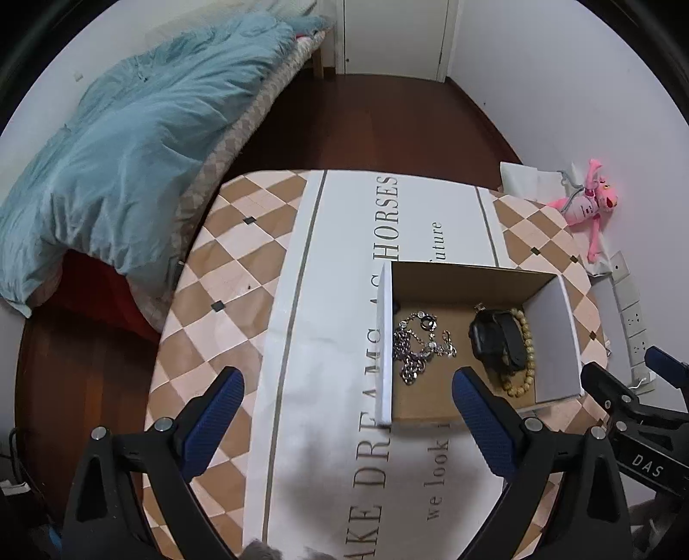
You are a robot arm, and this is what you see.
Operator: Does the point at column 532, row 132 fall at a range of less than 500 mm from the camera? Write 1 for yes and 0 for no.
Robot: 0
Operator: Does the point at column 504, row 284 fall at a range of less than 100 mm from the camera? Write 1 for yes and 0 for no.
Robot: 0
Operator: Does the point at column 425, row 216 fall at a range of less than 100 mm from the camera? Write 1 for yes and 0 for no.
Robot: 0
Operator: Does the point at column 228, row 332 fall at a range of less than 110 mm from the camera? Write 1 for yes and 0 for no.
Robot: 0
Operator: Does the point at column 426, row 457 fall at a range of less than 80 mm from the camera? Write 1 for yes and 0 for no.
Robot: 0
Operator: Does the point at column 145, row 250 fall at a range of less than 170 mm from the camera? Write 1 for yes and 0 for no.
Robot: 0
